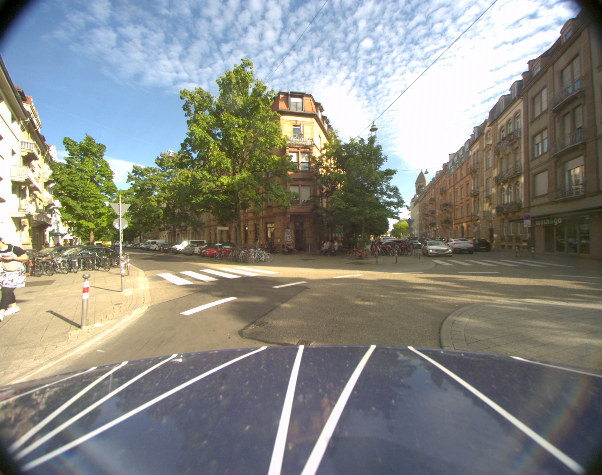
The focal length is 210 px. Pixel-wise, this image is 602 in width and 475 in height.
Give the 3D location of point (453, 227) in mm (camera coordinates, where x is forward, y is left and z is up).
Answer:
(41687, -29820, 2454)

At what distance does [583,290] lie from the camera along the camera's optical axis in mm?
6247

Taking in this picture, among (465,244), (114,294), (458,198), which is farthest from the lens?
(458,198)

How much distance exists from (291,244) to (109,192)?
19629 millimetres

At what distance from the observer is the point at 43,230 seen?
27097 mm

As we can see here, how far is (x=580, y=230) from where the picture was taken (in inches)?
581

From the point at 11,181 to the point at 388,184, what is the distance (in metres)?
31.5

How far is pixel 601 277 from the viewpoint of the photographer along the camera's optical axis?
8145mm

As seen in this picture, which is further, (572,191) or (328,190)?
(328,190)

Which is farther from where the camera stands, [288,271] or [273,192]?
[273,192]

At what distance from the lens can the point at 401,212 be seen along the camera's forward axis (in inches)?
590

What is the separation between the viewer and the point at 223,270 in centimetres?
1242

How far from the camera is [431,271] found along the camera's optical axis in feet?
34.8

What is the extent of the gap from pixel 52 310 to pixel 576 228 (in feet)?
89.7

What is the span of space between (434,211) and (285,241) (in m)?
50.7

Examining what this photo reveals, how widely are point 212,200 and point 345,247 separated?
14141 mm

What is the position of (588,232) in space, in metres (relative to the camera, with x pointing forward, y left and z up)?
(13.94, -18.86, 0.46)

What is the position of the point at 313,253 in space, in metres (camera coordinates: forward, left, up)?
(21.86, -1.14, -1.44)

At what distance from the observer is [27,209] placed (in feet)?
62.3

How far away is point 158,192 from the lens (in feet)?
103

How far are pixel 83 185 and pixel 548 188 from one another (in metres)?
41.5

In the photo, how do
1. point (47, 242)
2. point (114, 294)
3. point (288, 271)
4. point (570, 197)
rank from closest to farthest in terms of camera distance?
point (114, 294), point (288, 271), point (570, 197), point (47, 242)

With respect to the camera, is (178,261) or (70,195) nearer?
(178,261)
